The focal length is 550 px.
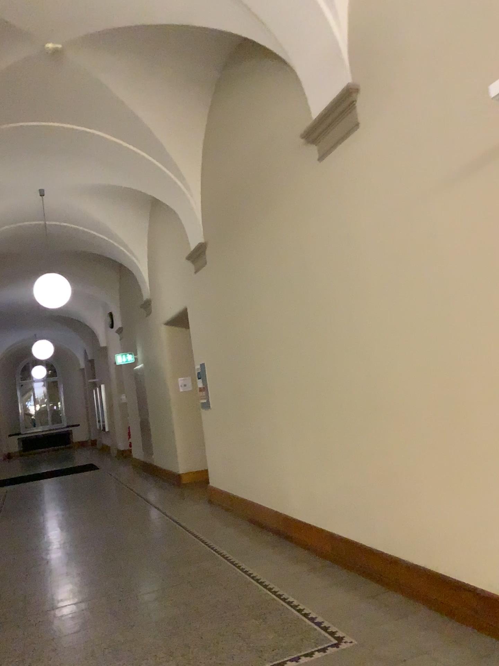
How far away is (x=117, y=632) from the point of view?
139 inches

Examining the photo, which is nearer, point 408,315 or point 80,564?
point 408,315

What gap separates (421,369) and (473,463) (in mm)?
597

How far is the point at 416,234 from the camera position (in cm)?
318

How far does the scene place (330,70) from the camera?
12.8ft

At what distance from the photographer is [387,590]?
11.8 feet

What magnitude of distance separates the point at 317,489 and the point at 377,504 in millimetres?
845

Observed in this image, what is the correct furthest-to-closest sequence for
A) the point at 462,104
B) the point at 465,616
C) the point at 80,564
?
1. the point at 80,564
2. the point at 465,616
3. the point at 462,104

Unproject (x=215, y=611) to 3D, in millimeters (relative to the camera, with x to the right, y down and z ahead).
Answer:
(-213, 1864, 3604)

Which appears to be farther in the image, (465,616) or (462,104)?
(465,616)

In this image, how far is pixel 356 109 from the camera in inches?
143

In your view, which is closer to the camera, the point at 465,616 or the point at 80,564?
the point at 465,616

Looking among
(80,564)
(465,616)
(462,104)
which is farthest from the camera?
(80,564)

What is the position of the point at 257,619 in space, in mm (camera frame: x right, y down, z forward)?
(55, 1805, 3398)

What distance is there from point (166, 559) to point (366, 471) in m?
2.07

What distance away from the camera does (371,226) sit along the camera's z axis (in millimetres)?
3562

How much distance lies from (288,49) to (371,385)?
96.5 inches

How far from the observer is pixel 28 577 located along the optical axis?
4645mm

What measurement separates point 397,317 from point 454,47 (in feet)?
4.90

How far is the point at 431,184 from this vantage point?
302 cm

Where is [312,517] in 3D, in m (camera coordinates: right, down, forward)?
(0.54, 1.62, 4.66)

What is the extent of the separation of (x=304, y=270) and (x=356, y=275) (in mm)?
738

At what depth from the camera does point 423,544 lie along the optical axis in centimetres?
332
